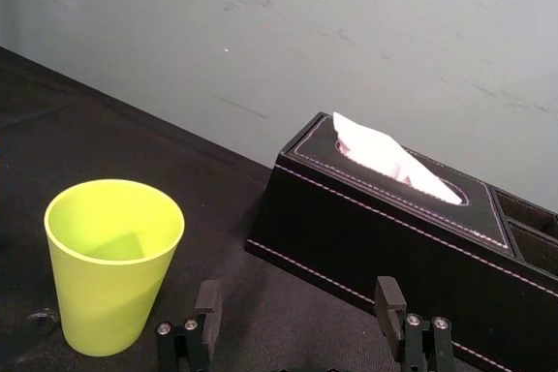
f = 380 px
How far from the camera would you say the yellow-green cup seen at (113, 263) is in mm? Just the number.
161
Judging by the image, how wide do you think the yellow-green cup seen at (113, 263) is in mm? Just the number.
56
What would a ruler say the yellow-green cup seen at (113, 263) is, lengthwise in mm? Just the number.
94
